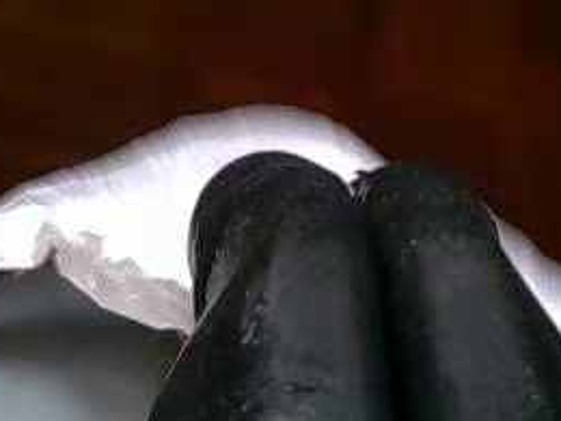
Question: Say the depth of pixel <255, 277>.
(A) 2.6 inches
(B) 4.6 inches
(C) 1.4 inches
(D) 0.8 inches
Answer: (A) 2.6 inches

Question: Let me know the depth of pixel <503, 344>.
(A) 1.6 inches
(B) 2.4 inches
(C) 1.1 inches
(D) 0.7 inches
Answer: (B) 2.4 inches

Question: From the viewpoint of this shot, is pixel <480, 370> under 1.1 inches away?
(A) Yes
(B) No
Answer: (B) No

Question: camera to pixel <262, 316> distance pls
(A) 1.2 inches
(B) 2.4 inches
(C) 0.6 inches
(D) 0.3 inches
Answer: (B) 2.4 inches

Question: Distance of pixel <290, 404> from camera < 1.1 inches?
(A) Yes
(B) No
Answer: (B) No

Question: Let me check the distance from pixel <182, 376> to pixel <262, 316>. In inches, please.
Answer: 0.3 inches

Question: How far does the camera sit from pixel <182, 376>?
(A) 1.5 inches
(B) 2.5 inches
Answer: (B) 2.5 inches

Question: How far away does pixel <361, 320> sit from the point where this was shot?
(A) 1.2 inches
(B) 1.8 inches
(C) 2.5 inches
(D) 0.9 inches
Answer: (C) 2.5 inches

